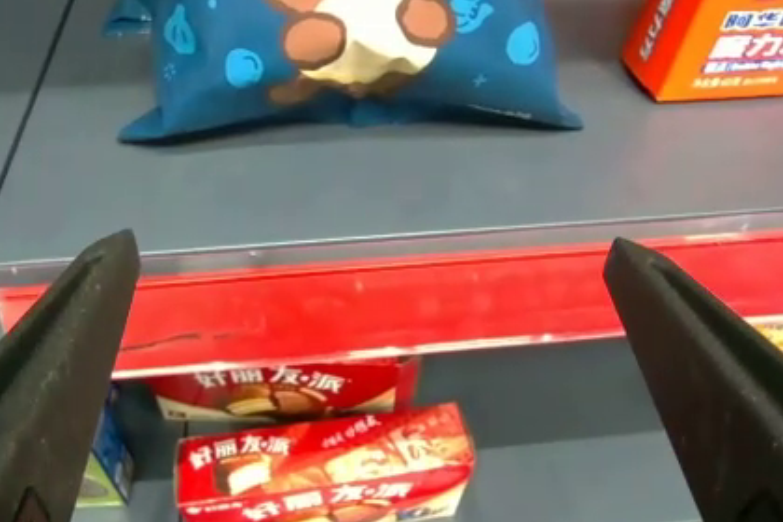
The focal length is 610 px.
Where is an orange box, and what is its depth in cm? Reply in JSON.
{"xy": [780, 13], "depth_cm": 24.9}
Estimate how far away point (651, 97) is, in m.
0.280
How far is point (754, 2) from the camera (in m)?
0.244
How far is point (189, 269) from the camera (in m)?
0.223
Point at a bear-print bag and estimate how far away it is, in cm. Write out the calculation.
Position in the image: (362, 30)
Endpoints: (152, 39), (547, 27)
Size in the image = √((547 − 152)² + (39 − 27)²) = 395 px
Actual size ≈ 15.5 cm
Distance from the camera = focal length × actual size / size in the image = 610 × 15.5 / 395 = 23.9 cm
